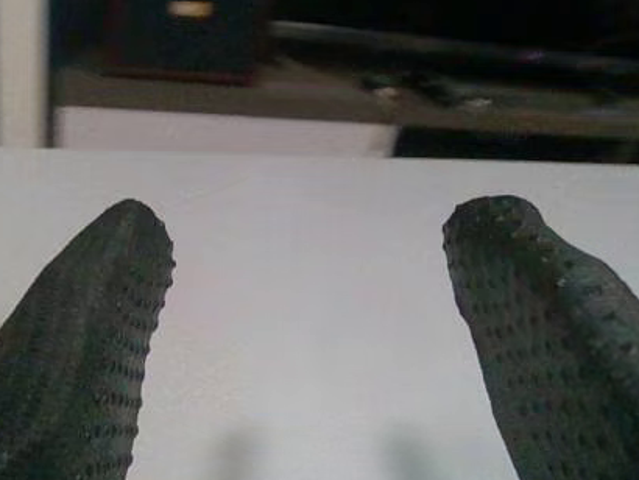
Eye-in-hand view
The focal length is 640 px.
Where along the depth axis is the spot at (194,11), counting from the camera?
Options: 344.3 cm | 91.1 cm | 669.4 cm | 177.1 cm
91.1 cm
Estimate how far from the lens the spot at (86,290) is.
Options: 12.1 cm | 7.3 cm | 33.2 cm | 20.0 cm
7.3 cm
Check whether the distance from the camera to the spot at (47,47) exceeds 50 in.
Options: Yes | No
No
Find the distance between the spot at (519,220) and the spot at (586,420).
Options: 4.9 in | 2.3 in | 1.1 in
1.1 in
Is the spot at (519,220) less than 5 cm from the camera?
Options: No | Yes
No
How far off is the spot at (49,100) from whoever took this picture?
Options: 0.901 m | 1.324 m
0.901 m
